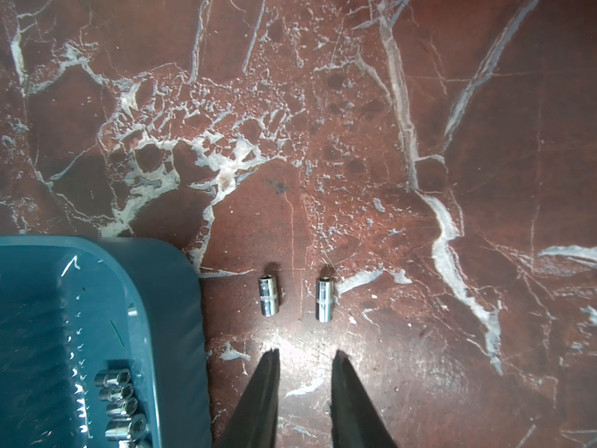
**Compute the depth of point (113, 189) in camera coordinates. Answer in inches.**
Close to 8.3 inches.

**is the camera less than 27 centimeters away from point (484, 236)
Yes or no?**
Yes

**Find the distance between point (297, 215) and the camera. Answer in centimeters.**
Approximately 17.7 centimeters.

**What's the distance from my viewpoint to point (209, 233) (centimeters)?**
I'd estimate 19.5 centimeters.

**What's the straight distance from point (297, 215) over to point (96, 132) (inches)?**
Around 7.2 inches.

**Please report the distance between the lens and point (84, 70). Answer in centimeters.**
I'd say 20.7 centimeters.

